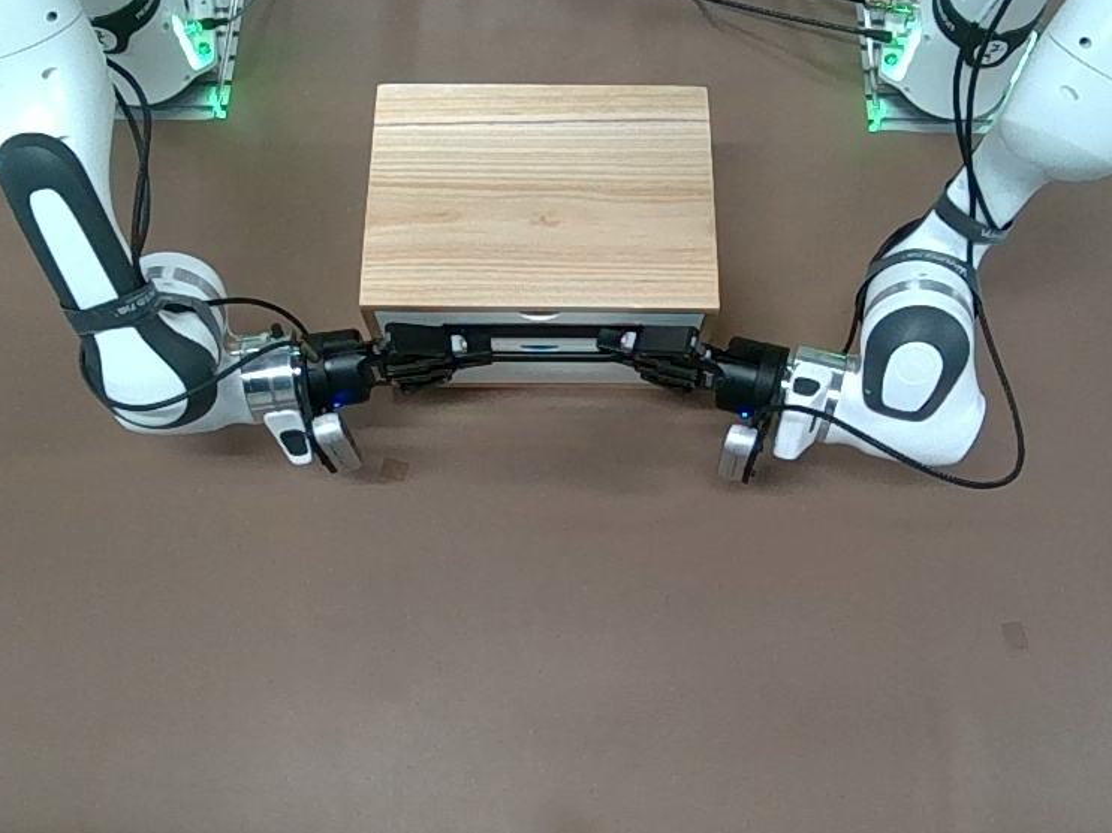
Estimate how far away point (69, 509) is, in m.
1.092
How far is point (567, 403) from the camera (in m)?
1.136
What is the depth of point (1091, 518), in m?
1.090
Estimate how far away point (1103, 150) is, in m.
0.690
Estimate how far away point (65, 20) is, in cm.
69.2
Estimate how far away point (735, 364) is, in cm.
92.0
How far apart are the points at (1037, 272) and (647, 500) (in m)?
0.564
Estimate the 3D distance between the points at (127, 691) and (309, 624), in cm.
19.8
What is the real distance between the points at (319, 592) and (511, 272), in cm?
40.7
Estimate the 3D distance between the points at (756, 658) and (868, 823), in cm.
19.3
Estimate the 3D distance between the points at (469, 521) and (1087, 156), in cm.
67.8
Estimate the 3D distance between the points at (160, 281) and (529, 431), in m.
0.440
